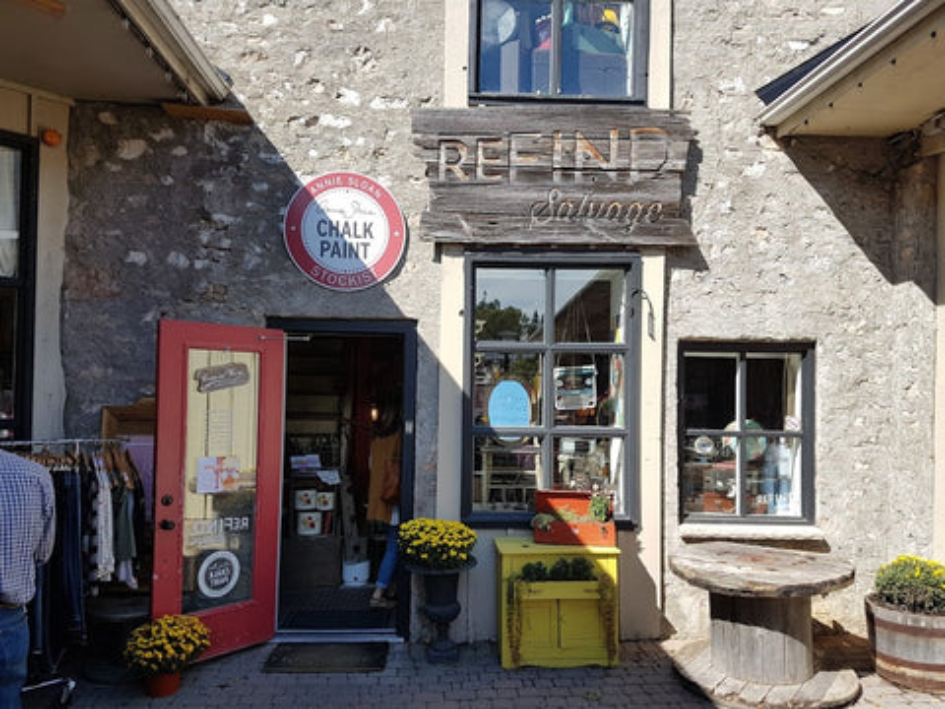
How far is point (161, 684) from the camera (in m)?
4.312
